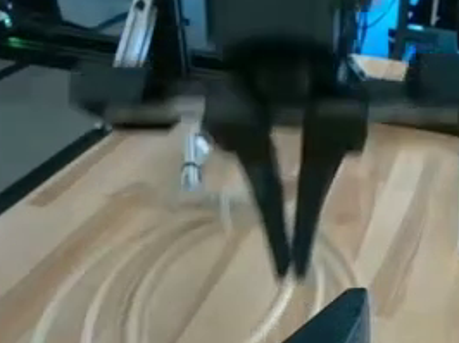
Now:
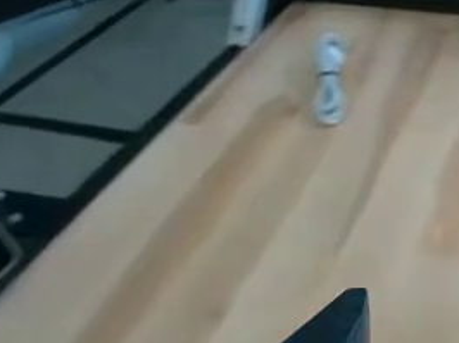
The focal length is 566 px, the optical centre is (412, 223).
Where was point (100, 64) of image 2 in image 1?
out of view
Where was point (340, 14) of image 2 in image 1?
hidden
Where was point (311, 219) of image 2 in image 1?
[148, 314]
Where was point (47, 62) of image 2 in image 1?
out of view
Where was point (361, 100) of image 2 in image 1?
[221, 193]
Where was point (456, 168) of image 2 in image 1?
hidden
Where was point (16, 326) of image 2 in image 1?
out of view
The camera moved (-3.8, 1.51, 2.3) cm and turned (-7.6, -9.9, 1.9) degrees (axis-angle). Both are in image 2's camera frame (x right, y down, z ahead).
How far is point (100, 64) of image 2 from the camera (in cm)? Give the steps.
Match in image 1: out of view, so can't triangulate
Depth ≈ 223.3 cm
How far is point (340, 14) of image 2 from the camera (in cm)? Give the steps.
Match in image 1: hidden, so can't triangulate
Depth ≈ 58.8 cm
